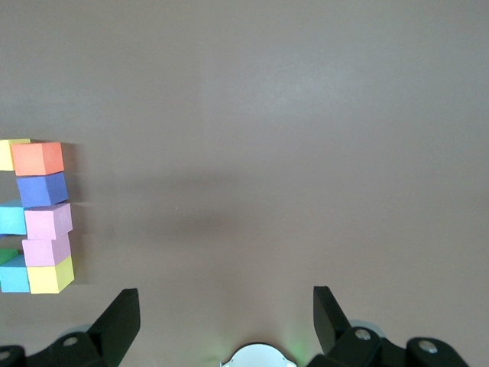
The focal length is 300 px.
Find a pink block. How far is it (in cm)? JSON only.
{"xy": [46, 222], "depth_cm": 59.8}
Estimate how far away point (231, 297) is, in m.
0.70
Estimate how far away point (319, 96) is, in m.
0.61
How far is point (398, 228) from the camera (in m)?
0.66
